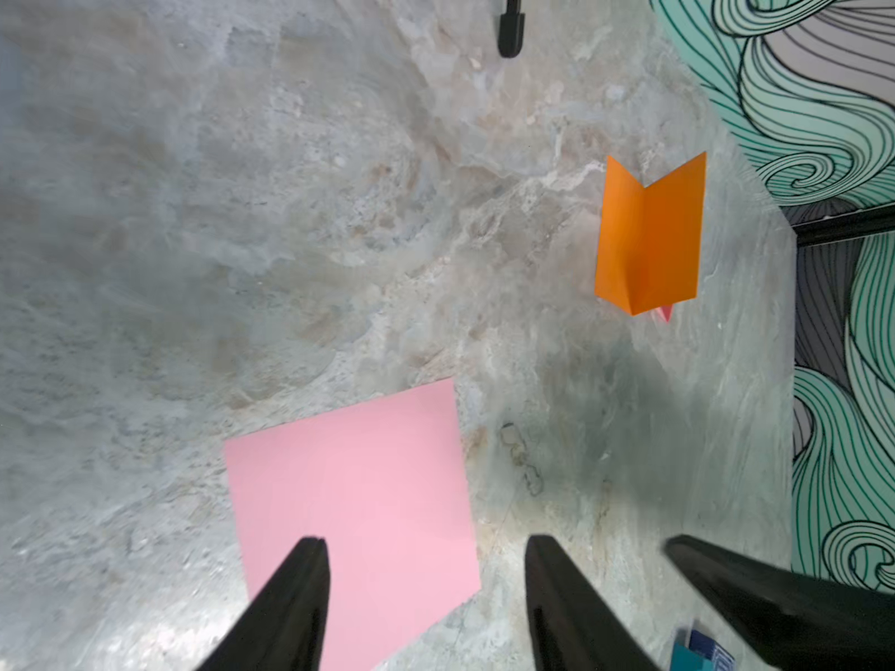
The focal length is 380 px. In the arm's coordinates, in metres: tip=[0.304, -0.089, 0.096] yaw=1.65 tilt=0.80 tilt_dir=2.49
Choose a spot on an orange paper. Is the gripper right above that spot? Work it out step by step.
Orange paper: at (651, 220)
Where the gripper would land: (307, 474)
Offset right in the image ~ 0.299 m
Offset up in the image ~ 0.175 m
Image right, in the arm's axes = (cos(yaw), sin(yaw)) = (cos(1.65), sin(1.65)) = (-0.079, 0.997)
Image up, in the arm's axes = (-sin(yaw), cos(yaw)) = (-0.997, -0.079)
Move = offset right * image right + offset up * image up = 0.299 * (-0.079, 0.997) + 0.175 * (-0.997, -0.079) = (-0.198, 0.284) m
New position = tip + move = (0.304, -0.089) + (-0.198, 0.284) = (0.106, 0.195) m
Length of the move = sqrt((-0.198)**2 + 0.284**2) = 0.346 m
Lined up (within 0.02 m)? 0.346 >= 0.02, so no
